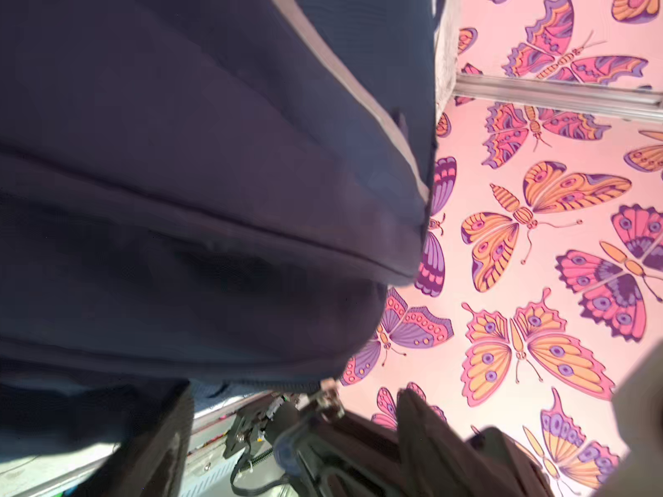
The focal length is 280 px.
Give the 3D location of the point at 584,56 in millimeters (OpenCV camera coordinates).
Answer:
(474, -342, 594)

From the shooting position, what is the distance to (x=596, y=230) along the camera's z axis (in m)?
0.62

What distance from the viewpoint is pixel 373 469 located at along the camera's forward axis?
0.328ft

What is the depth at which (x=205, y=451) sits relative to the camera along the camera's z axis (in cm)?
32.1

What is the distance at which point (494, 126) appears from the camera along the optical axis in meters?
0.72

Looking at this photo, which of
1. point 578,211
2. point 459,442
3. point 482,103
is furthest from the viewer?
point 482,103

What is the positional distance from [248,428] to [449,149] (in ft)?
2.38

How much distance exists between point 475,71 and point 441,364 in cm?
65.0

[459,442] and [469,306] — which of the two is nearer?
[459,442]

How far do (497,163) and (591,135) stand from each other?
0.538ft

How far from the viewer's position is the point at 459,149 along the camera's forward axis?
740 mm

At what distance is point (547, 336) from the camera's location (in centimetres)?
61.1

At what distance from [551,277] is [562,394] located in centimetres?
20.4

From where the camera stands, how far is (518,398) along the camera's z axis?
1.996ft

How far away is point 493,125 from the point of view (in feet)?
2.37

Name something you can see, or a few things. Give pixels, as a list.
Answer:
- metal zip slider (327, 396)
- backpack fabric (168, 172)

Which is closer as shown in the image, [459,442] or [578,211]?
[459,442]

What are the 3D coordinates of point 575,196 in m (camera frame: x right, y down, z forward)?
(0.491, -0.100, 0.640)
